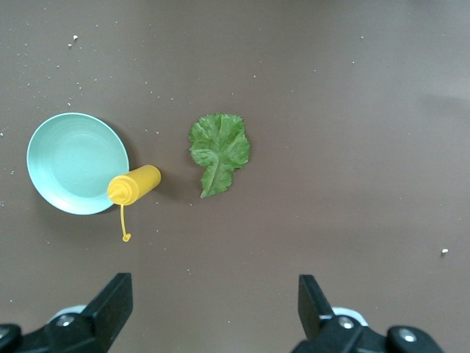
Would you need to add to the yellow squeeze bottle @ (129, 187)'s x-coordinate to reach the centre's x?
Yes.
Cropping steadily from the right border, which object starts losing pixels first: the yellow squeeze bottle @ (129, 187) or the lettuce leaf?
The lettuce leaf.
